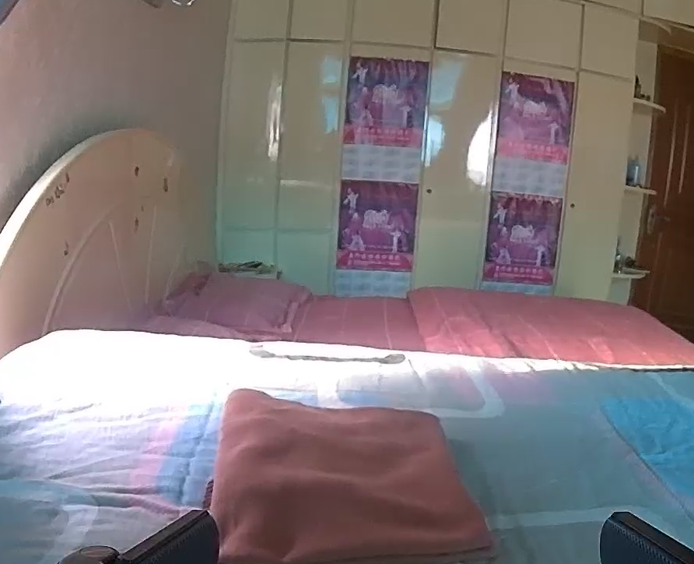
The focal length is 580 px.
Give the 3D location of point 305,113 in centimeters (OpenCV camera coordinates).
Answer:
(-21.3, -84.3, 289.2)

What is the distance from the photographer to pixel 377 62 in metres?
2.836

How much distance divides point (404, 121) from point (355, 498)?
2584 millimetres

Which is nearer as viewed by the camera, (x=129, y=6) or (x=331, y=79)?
(x=129, y=6)

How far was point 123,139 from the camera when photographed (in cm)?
161.6

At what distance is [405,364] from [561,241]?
7.888 feet

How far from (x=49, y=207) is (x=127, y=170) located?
1.590ft

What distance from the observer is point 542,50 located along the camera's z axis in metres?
2.802

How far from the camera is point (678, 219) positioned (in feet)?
11.039

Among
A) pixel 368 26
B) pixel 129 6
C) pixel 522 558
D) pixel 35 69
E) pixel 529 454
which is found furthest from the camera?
pixel 368 26

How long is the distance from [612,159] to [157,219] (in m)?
2.327

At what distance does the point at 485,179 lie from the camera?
117.84 inches

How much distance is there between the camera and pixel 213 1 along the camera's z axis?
2.443 metres

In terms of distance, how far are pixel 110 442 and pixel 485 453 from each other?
446 millimetres

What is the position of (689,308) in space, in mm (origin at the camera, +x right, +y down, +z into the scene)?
(2256, 99, 3490)

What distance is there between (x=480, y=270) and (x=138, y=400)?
2.568m

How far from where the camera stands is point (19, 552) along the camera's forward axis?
17.39 inches

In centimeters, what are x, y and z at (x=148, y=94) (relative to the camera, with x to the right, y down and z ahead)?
(-70.0, -68.0, 197.0)

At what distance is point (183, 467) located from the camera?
0.609m

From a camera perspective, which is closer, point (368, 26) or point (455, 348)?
point (455, 348)

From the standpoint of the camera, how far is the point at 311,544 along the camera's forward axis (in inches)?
19.21

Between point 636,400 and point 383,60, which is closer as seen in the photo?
point 636,400

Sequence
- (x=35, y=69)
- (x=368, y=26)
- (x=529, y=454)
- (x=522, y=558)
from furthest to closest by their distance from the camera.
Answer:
(x=368, y=26) > (x=35, y=69) > (x=529, y=454) > (x=522, y=558)
